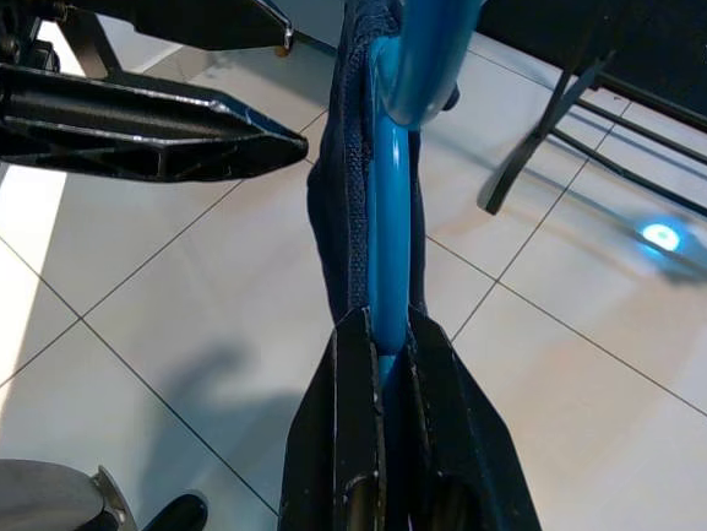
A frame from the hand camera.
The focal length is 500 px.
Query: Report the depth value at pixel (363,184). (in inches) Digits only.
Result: 4.0
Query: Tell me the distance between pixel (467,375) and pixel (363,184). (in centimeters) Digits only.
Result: 4.5
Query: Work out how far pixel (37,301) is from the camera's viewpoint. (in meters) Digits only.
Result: 0.895
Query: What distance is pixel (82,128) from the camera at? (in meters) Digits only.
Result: 0.106
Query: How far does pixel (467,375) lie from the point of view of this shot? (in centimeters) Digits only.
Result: 7.9
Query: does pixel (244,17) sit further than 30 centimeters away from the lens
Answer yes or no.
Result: No.
